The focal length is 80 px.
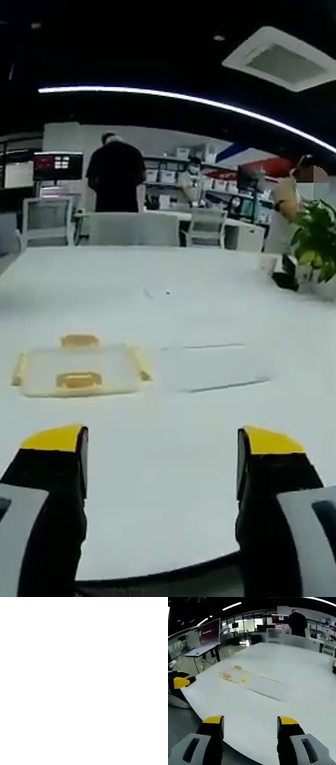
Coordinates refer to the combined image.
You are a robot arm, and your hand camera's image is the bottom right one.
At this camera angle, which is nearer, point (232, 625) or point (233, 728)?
point (233, 728)

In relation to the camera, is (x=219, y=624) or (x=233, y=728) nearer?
(x=233, y=728)

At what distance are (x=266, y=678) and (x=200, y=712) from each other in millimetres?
348

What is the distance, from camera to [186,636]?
3697 millimetres

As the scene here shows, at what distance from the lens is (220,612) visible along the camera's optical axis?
163.21 inches

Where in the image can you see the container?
(234, 675)

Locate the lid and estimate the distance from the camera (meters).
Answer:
(267, 688), 0.361 meters

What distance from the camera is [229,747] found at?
17.6 cm

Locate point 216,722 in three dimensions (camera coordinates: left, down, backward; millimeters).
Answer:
(41, 48, -84)

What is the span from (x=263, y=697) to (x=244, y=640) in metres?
5.268

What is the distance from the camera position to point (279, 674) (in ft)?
1.447

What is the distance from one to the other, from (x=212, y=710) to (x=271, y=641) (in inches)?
97.40

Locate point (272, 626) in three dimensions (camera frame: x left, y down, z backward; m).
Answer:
(-1.355, -3.485, -4.478)

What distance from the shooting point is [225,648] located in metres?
4.390

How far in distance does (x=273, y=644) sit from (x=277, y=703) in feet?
3.175

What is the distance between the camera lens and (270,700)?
0.306m

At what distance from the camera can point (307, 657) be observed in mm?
630

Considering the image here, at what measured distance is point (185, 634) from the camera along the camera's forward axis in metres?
3.590

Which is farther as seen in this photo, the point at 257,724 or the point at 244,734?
the point at 257,724
